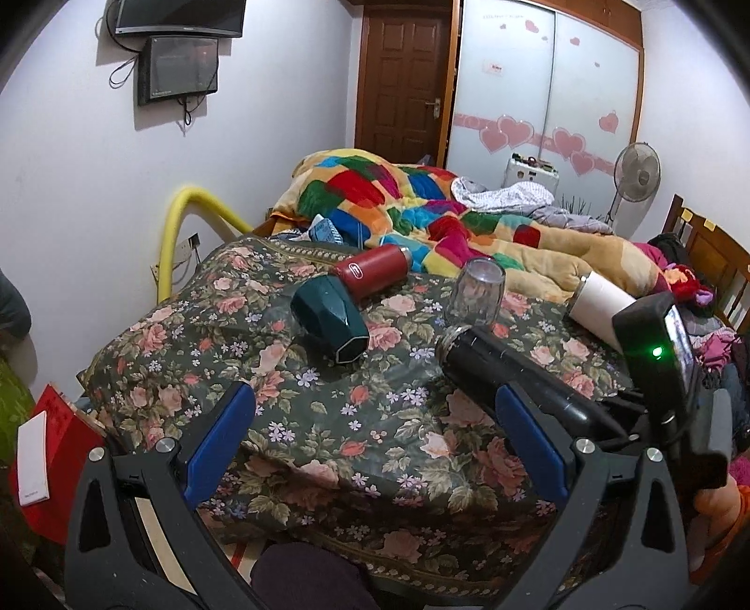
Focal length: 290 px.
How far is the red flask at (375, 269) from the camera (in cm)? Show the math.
Physical span ≈ 6.0 cm
Opposite edges: (366, 250), (385, 288)
Apparent span = √((385 - 366)² + (288 - 250)²) = 42 px
Depth = focal length × physical span / apparent span = 290 × 6.0 / 42 = 41.4 cm
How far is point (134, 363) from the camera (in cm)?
33.3
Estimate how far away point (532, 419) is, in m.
0.082
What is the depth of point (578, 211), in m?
1.807
